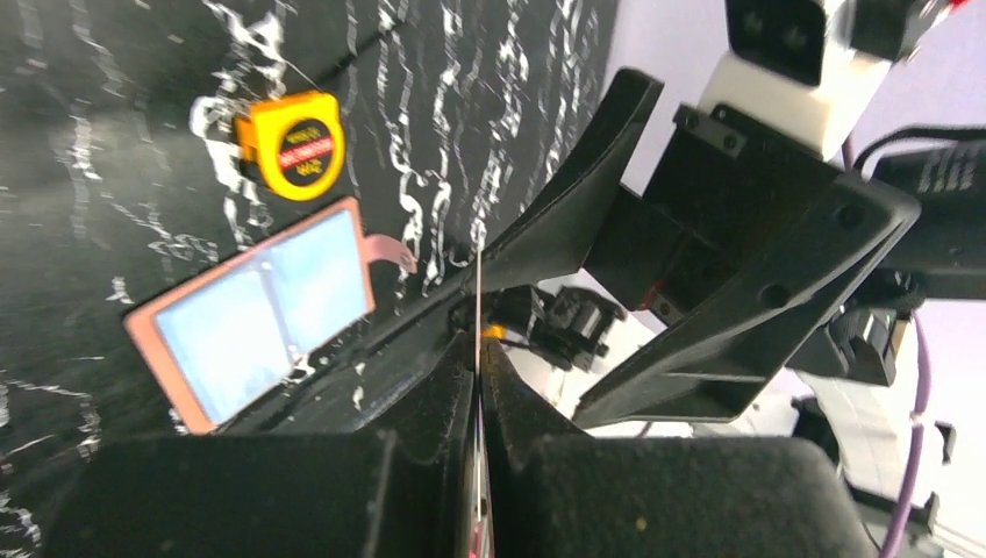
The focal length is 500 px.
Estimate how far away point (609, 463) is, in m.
0.032
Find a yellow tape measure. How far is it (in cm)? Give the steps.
Location: (288, 136)
Edges: (283, 98), (304, 201)
Size in the image = sqrt((304 - 283)^2 + (201 - 98)^2) = 105 px
Physical size: about 5.8 cm
Depth = focal length * physical size / size in the image = 500 * 5.8 / 105 = 27.6 cm
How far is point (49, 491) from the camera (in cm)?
25.6
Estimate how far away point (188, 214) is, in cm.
26.3
